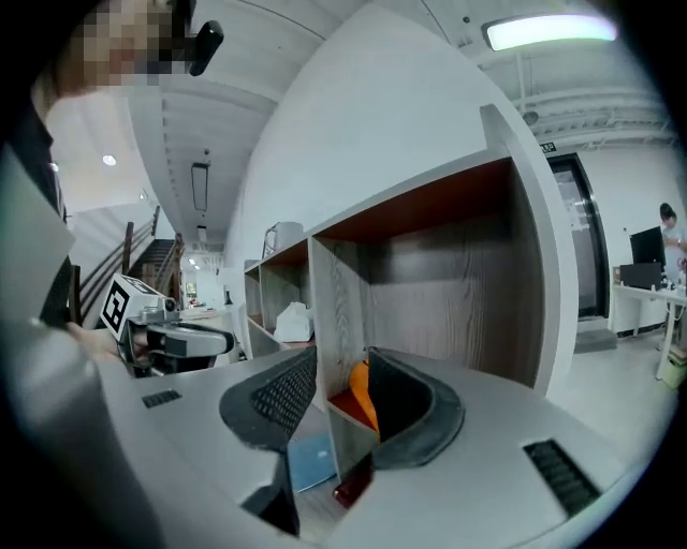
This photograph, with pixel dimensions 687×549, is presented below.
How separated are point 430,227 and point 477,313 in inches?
5.63

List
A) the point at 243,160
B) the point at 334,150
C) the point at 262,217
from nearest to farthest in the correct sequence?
the point at 334,150, the point at 262,217, the point at 243,160

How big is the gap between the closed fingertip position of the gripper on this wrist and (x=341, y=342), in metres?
0.168

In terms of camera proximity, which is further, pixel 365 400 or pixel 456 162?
pixel 365 400

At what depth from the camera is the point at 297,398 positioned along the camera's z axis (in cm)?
7.3

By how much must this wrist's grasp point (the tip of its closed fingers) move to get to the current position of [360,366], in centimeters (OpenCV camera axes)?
(3.5, 10.0, 13.3)

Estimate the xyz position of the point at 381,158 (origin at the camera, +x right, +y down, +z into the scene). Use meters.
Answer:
(0.079, -0.234, 0.289)

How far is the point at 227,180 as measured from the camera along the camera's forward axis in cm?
197.7

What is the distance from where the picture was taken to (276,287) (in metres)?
0.497

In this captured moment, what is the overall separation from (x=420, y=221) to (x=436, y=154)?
0.431ft

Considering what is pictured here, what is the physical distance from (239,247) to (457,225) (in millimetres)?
1875

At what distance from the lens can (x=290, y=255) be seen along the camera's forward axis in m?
0.380

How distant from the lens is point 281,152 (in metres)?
0.732

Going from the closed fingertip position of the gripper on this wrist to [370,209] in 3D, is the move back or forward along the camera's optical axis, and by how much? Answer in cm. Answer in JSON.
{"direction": "forward", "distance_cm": 5.9}

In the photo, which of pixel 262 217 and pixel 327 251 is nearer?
pixel 327 251

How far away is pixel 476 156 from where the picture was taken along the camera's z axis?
0.082 metres

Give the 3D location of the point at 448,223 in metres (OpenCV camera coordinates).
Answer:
(0.156, -0.072, 0.210)

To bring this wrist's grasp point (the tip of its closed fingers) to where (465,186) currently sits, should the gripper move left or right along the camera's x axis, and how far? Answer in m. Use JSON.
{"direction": "right", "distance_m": 0.114}

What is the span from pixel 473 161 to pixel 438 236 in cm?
14.9

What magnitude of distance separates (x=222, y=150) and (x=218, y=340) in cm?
242.9

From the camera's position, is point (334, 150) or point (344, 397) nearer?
point (344, 397)

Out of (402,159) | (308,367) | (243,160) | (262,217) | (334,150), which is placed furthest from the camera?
(243,160)

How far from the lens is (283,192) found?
66.6 cm

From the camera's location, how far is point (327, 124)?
426mm

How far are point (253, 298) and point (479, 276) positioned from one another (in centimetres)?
81.4

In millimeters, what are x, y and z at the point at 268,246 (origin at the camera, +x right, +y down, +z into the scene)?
(-348, -121, 718)

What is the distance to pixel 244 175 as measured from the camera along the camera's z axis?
1794 mm
